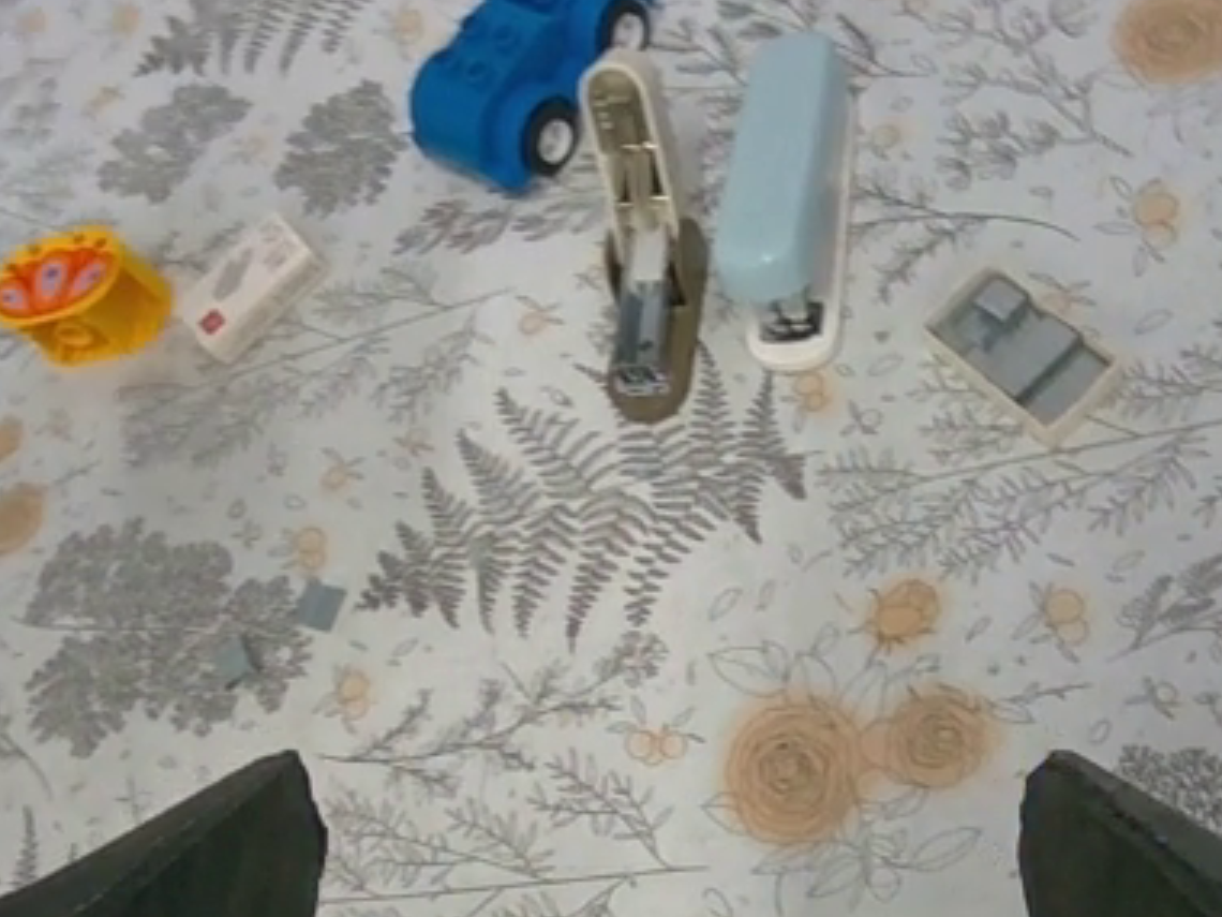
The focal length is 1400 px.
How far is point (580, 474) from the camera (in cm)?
46.1
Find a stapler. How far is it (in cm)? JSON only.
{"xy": [654, 246], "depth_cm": 45.3}
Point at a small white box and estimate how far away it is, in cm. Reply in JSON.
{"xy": [265, 268], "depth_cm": 51.7}
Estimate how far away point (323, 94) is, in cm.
56.2
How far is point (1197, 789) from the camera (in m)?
0.364
